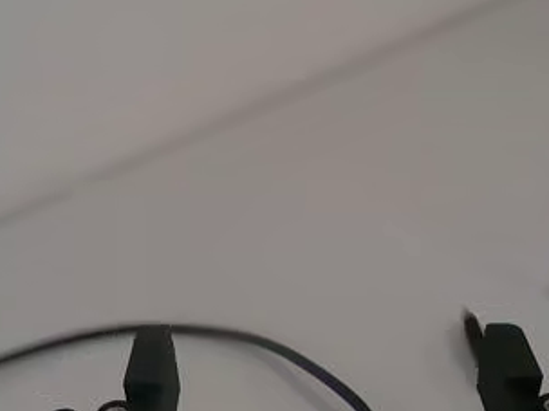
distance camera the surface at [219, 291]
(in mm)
339
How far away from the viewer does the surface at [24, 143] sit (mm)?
431
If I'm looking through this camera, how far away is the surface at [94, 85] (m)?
0.450
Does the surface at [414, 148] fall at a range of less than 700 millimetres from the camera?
yes
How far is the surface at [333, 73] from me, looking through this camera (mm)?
584
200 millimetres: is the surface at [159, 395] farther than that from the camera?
no
